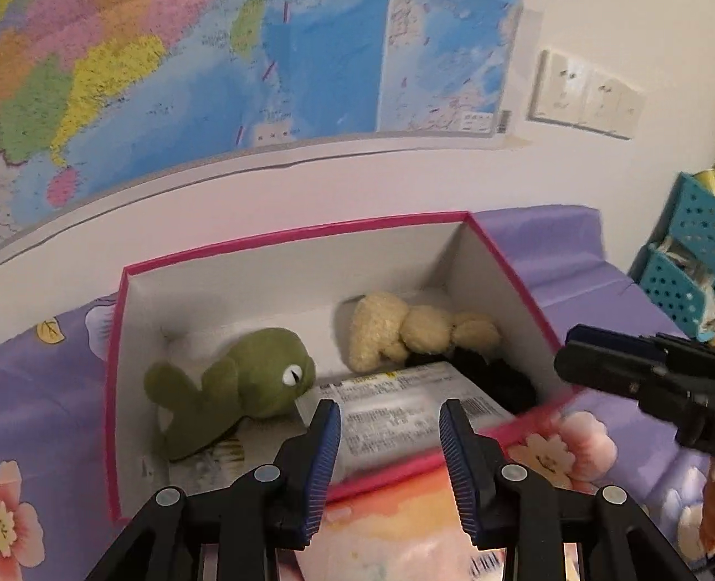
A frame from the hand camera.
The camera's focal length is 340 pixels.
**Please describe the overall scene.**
An open, pink-edged box with a white interior rests on a purple floral cloth and contains soft toys and a packet with printed text. A colourful map and white electrical sockets are on the wall behind it. Black gripper fingers extend into the foreground, and another dark mechanical part appears at the right.

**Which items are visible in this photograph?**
The photograph shows an open box holding plush toys and a packet with printed text, a floral cloth, a wall map, wall sockets, teal baskets and black gripper parts.

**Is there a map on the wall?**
Yes, there is.

**What is the depth value of the pink box at pixel (301,231), in metres? Round it.**
Around 0.25 m

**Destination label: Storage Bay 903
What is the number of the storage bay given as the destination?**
The destination is storage bay number 903.

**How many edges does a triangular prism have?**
A triangular prism has nine edges.

